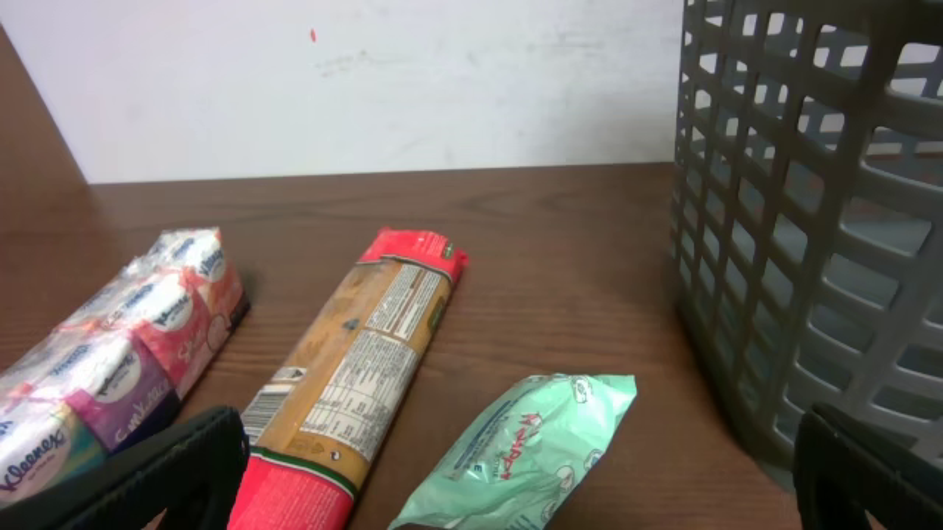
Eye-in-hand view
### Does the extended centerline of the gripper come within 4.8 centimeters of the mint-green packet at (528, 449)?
no

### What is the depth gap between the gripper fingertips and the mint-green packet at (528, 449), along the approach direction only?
92 millimeters

